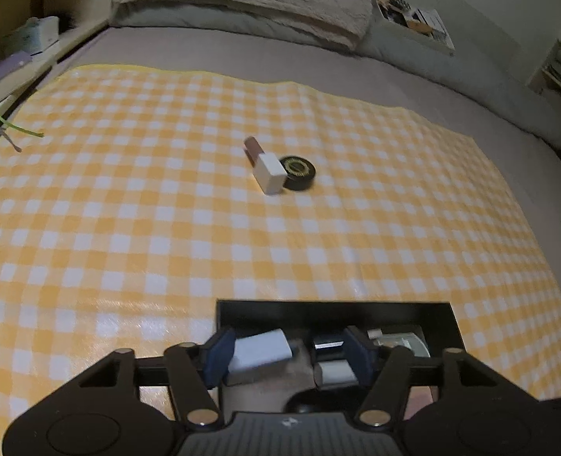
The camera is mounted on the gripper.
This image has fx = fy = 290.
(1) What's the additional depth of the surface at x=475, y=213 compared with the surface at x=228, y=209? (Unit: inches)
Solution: approx. 4.7 inches
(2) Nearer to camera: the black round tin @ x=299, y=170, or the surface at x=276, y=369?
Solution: the surface at x=276, y=369
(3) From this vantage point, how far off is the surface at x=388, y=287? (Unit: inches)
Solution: approx. 11.7 inches
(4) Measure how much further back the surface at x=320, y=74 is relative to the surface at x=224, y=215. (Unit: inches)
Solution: approx. 12.1 inches
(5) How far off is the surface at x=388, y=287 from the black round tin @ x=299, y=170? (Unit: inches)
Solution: approx. 6.9 inches
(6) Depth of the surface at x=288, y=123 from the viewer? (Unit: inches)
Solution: approx. 17.7 inches
